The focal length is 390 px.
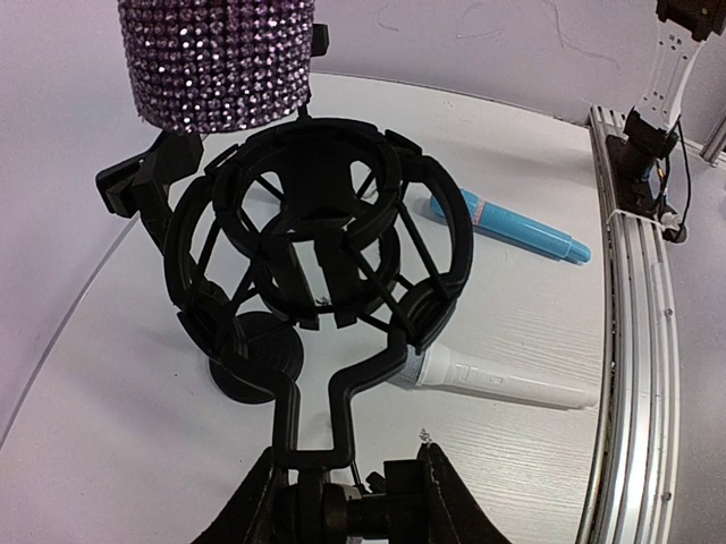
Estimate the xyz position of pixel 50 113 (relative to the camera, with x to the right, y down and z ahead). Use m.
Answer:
(-0.403, -0.202, 0.379)

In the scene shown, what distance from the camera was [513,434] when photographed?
356mm

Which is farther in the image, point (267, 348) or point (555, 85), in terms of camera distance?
point (555, 85)

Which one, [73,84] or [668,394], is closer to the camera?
[668,394]

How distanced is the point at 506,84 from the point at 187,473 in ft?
2.783

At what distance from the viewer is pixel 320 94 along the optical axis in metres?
0.732

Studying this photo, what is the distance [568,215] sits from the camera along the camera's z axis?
1.702 ft

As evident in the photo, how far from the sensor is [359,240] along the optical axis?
10.3 cm

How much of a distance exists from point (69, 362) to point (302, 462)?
1.701 feet

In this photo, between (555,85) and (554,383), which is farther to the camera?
(555,85)

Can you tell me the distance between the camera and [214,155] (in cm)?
64.1

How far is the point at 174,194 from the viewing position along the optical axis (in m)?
0.591

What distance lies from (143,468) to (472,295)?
44.0 cm

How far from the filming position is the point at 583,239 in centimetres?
49.3

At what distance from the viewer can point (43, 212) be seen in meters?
0.414

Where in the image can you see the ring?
(318, 244)

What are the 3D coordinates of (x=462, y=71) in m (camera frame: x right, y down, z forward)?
(0.227, -0.399, 0.710)

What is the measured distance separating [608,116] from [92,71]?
928 mm
